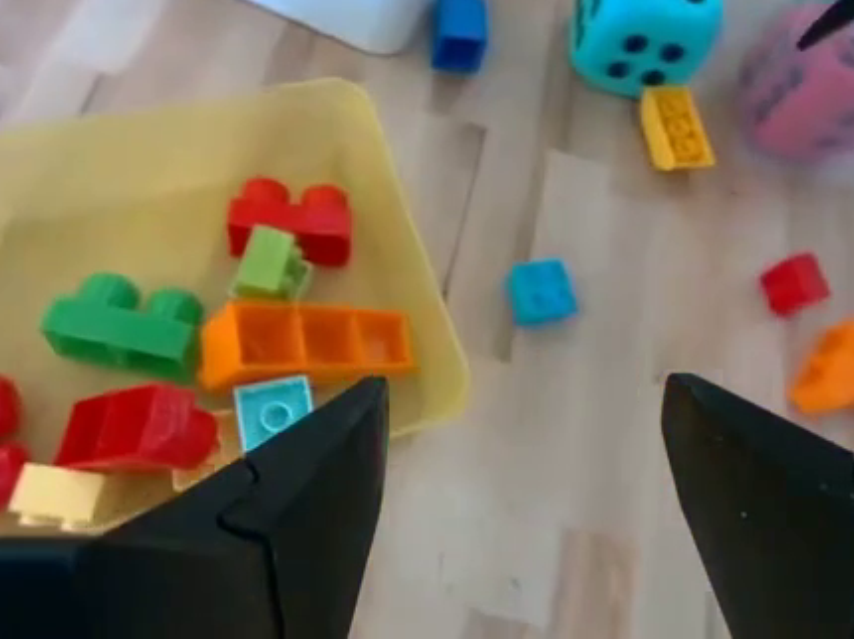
The estimated length of the green block seen at (96, 328) is 67 mm.
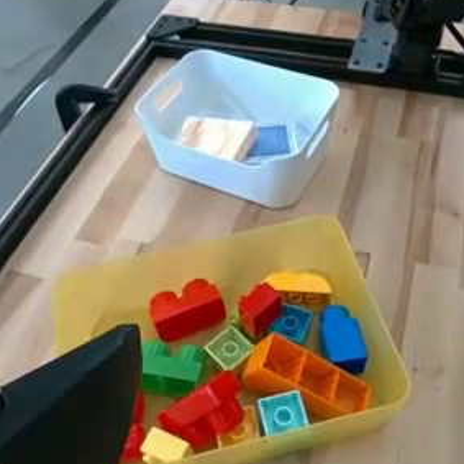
The estimated length of the blue block seen at (343, 345) is 55 mm.
